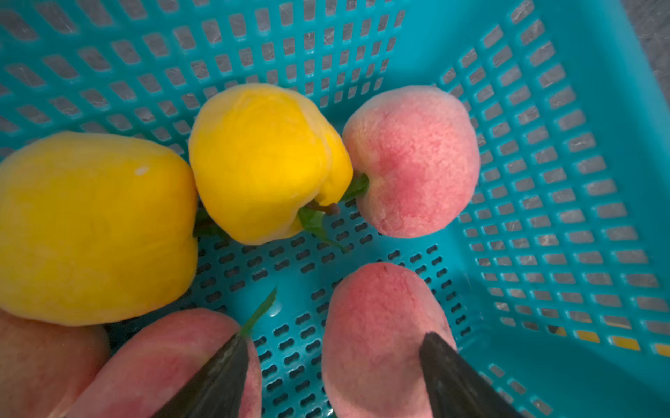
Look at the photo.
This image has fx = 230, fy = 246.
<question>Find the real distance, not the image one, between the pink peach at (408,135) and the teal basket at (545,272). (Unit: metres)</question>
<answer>roughly 0.115 m</answer>
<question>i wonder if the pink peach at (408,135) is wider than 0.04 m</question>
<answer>yes</answer>
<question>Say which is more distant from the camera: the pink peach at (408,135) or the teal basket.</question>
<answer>the teal basket</answer>
